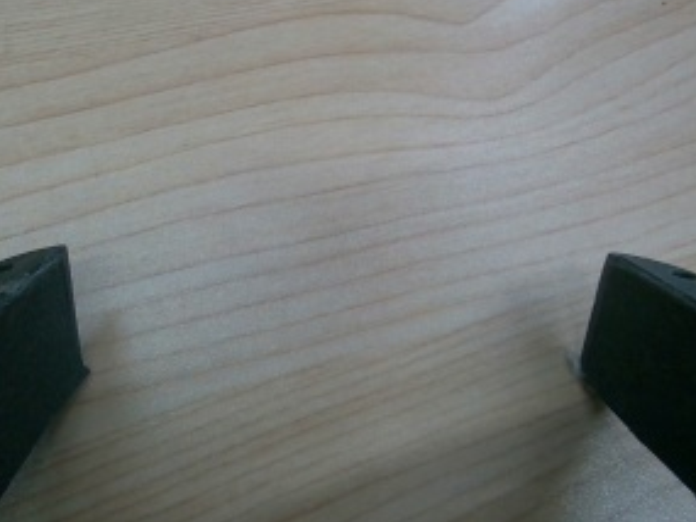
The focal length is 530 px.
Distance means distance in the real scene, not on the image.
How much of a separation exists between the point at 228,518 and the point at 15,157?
85 mm

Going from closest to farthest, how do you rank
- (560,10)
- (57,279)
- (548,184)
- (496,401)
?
(57,279) < (496,401) < (548,184) < (560,10)

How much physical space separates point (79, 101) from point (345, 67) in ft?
0.204

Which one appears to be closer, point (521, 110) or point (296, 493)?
point (296, 493)

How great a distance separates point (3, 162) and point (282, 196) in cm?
6.0

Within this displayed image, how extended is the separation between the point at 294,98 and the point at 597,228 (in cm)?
7.0

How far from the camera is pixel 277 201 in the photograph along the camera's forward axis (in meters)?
0.109

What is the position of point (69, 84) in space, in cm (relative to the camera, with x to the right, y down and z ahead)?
(-6.4, -4.1, 11.4)

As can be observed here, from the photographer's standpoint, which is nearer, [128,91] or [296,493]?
[296,493]

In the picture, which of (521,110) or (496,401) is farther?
(521,110)

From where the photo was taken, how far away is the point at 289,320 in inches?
3.91

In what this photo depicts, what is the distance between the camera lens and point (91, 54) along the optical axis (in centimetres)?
11.8

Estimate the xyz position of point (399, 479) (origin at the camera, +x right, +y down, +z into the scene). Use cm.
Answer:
(0.8, 3.7, 9.1)

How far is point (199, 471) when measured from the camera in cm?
8.7

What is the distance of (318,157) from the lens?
115 mm

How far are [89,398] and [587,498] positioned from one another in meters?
0.087

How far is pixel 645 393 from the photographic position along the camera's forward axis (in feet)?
0.267

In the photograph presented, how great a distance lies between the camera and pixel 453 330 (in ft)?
0.338

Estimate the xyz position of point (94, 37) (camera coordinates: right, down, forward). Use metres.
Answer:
(-0.062, -0.055, 0.120)

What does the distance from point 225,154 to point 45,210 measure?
0.039 m

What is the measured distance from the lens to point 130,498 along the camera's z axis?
3.30 inches

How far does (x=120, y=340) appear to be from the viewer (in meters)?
0.093

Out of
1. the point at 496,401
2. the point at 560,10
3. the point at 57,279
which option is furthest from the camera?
the point at 560,10
